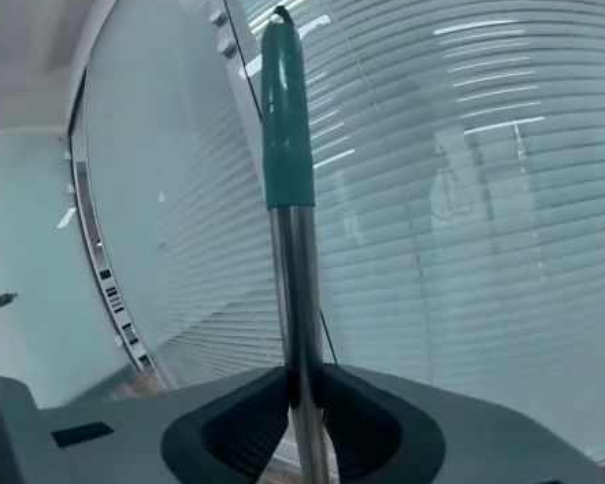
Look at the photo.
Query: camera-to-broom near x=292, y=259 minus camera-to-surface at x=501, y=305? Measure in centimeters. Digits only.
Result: -10.0
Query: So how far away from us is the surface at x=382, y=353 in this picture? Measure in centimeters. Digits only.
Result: 29.3
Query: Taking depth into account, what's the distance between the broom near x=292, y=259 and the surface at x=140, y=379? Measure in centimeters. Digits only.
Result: 215.6
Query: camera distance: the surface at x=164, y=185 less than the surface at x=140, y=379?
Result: Yes
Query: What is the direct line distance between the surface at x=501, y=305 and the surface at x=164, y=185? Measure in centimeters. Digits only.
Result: 69.1
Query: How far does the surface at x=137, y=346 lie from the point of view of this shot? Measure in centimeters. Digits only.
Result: 152.6
